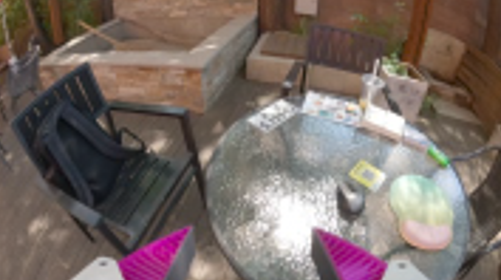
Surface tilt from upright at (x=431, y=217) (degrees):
85
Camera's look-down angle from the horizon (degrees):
40
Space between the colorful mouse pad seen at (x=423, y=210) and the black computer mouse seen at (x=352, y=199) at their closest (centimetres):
9
